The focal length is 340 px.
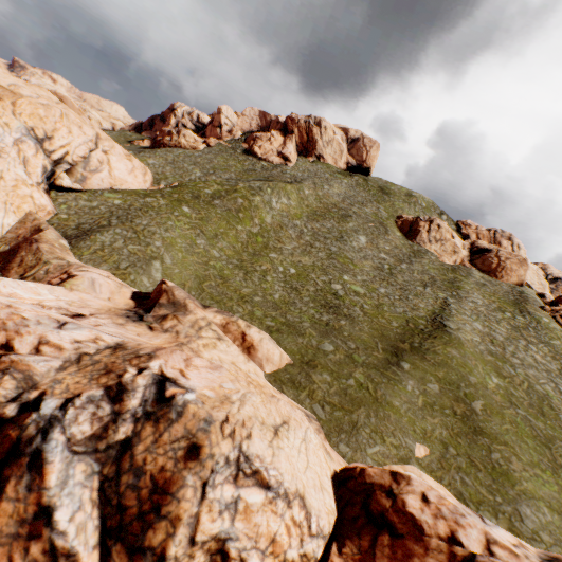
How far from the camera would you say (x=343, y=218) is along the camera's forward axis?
60.7 m

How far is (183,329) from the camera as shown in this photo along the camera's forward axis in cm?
2099

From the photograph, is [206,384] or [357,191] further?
[357,191]

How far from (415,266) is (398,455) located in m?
37.7

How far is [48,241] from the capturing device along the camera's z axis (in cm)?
2703

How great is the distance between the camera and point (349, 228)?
188ft

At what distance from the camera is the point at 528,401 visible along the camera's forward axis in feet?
90.2

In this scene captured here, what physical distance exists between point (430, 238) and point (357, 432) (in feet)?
169

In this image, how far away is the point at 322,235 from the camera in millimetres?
52421

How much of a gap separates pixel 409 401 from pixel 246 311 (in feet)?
50.7

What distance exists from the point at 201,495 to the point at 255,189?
47006 millimetres

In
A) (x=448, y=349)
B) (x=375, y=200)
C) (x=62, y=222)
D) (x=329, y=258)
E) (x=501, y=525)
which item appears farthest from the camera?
(x=375, y=200)

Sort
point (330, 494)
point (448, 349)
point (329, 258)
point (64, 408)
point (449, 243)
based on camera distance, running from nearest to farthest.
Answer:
1. point (64, 408)
2. point (330, 494)
3. point (448, 349)
4. point (329, 258)
5. point (449, 243)

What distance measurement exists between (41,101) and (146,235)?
660 inches

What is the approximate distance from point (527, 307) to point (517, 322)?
6.68 meters

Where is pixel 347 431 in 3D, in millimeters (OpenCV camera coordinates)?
(3981, 8872, 19737)

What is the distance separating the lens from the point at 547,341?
39.4 metres

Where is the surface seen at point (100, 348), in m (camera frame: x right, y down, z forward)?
(-7.21, 2.72, 13.91)

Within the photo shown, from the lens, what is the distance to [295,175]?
75.0 meters

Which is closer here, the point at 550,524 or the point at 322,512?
the point at 322,512

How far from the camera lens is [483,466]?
19.6 m

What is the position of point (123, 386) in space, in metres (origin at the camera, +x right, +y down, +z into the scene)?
(-5.26, 3.55, 11.60)

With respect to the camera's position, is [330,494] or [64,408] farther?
[330,494]
